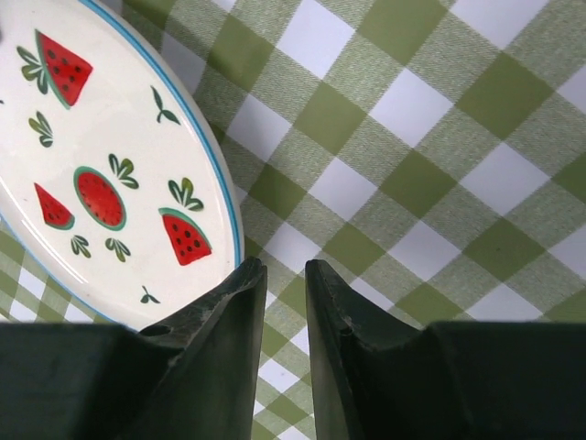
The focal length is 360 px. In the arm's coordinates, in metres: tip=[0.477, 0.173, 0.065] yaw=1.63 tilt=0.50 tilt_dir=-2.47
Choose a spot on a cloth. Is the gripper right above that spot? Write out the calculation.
Cloth: at (401, 137)
Where the gripper would land: (311, 216)
Gap right in the image ≈ 0.039 m
Gap up in the image ≈ 0.045 m
Image right, in the arm's axes = (cos(yaw), sin(yaw)) = (cos(1.63), sin(1.63)) = (-0.059, 0.998)
Image up, in the arm's axes = (-sin(yaw), cos(yaw)) = (-0.998, -0.059)
Move = gap right · image right + gap up · image up = 0.039 · (-0.059, 0.998) + 0.045 · (-0.998, -0.059) = (-0.047, 0.036) m
New position = tip + move = (0.477, 0.173) + (-0.047, 0.036) = (0.430, 0.209) m
Length of the move = √((-0.047)² + 0.036²) = 0.059 m
Lined up (within 0.02 m)? 0.059 ≥ 0.02, so no
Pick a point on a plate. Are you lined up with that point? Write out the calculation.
Plate: at (116, 192)
Where the gripper would land: (311, 216)
Gap right in the image ≈ -0.112 m
Gap up in the image ≈ 0.004 m
Image right, in the arm's axes = (cos(yaw), sin(yaw)) = (cos(1.63), sin(1.63)) = (-0.059, 0.998)
Image up, in the arm's axes = (-sin(yaw), cos(yaw)) = (-0.998, -0.059)
Move = gap right · image right + gap up · image up = -0.112 · (-0.059, 0.998) + 0.004 · (-0.998, -0.059) = (0.003, -0.112) m
New position = tip + move = (0.477, 0.173) + (0.003, -0.112) = (0.480, 0.061) m
Length of the move = √(0.003² + (-0.112)²) = 0.112 m
Lined up (within 0.02 m)? 0.112 ≥ 0.02, so no
